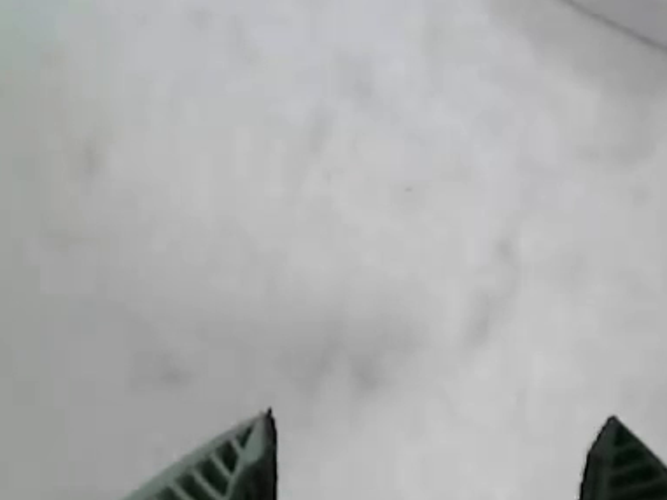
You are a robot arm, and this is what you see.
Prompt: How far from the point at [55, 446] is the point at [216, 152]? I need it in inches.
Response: Roughly 2.7 in in a straight line.

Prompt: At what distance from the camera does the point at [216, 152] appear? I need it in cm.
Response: Roughly 16.7 cm.

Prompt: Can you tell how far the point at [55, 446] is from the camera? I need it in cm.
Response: Close to 16.0 cm.

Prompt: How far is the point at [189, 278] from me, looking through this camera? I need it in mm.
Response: Around 164 mm.

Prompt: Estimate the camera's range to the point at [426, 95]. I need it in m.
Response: The point at [426, 95] sits about 0.166 m away.

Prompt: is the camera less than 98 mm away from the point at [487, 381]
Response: no

